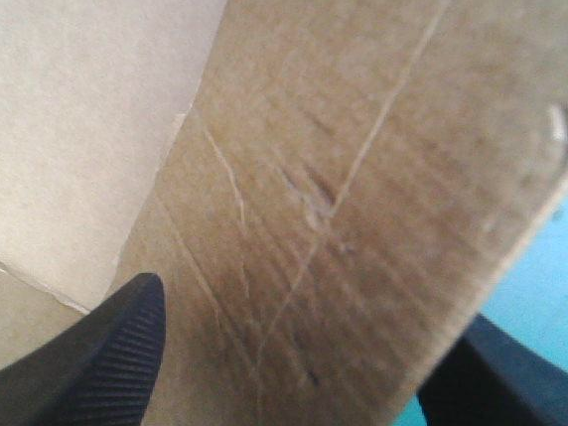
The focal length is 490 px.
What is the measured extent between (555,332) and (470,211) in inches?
5.66

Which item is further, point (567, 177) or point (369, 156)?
point (369, 156)

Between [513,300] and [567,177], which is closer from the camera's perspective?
[567,177]

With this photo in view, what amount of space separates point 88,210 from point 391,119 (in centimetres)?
15.0

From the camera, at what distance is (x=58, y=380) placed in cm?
7.5

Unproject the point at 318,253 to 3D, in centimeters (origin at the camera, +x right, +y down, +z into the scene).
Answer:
(0.6, 0.8, 9.3)

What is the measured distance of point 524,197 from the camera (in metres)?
0.064

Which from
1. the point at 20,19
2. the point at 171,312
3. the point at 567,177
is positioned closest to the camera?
the point at 567,177

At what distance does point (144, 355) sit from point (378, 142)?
0.068 m

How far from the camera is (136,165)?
19.0cm

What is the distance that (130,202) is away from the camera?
0.635 feet

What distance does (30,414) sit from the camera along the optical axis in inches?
2.57

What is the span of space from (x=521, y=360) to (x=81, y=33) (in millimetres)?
173

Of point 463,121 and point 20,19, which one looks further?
point 20,19

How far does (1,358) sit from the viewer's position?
223mm

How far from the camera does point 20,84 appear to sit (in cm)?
18.8

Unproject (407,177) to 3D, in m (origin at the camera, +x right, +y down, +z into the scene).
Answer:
(0.020, -0.006, 0.078)

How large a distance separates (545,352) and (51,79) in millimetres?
212

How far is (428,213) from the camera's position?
7.5 cm

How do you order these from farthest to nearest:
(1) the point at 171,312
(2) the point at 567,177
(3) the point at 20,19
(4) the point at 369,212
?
(3) the point at 20,19, (1) the point at 171,312, (4) the point at 369,212, (2) the point at 567,177

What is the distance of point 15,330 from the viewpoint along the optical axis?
8.46 inches

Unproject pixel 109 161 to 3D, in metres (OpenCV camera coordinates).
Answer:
(-0.068, -0.020, 0.191)

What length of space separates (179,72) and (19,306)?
12.1 centimetres
